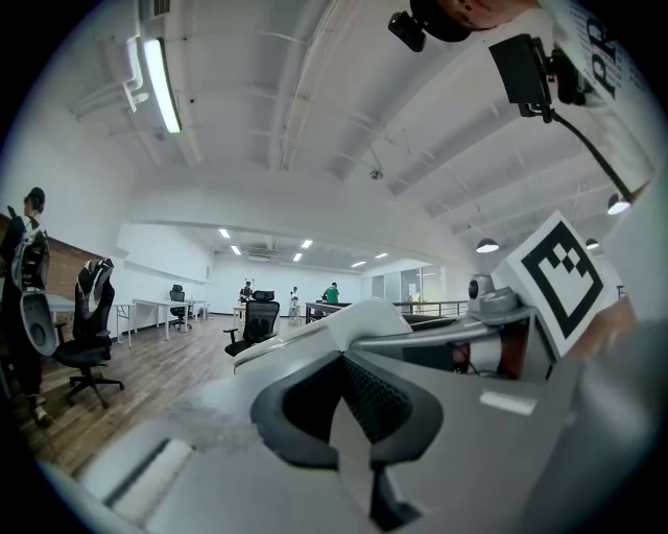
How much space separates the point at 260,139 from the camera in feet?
5.660

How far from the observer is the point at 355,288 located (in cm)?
529.1

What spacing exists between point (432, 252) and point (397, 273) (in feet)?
4.355

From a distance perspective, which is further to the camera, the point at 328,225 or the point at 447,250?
the point at 447,250

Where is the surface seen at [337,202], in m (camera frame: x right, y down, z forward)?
(0.035, -1.222, 2.653)

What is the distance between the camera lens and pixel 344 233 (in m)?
2.654

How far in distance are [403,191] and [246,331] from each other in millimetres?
3632

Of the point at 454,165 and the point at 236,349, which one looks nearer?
the point at 236,349

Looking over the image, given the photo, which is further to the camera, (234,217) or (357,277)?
(357,277)

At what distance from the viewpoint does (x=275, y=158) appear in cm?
202.9

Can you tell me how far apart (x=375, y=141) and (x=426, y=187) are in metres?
1.756

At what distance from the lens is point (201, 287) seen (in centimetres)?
412.5

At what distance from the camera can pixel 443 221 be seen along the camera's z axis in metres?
3.925

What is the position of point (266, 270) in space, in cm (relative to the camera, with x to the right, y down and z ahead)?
(-228.2, -3.2, 495.8)

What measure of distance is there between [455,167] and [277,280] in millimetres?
5516

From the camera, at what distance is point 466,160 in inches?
76.33

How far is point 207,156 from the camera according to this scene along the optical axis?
1.755m
